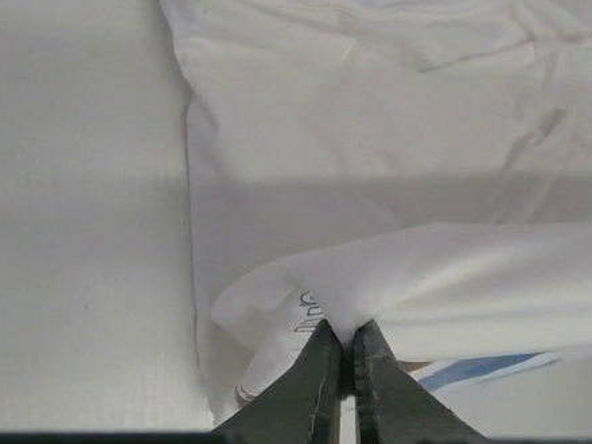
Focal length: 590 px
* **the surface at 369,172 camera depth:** 32 centimeters
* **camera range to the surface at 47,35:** 28 centimeters
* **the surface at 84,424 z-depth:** 28 centimeters
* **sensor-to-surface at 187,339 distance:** 30 centimeters
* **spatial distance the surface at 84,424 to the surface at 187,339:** 6 centimeters
